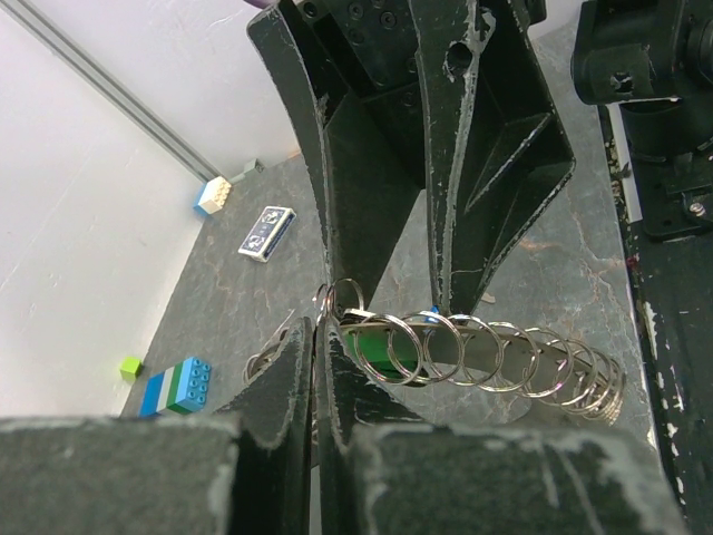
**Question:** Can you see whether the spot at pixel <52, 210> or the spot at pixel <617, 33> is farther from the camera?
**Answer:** The spot at pixel <52, 210> sits farther back.

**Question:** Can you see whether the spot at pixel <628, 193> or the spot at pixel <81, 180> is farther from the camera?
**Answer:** The spot at pixel <81, 180> sits farther back.

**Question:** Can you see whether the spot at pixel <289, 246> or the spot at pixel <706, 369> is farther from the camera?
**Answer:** The spot at pixel <289, 246> sits farther back.

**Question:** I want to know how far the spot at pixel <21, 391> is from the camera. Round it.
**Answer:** It's roughly 65 cm from the lens.

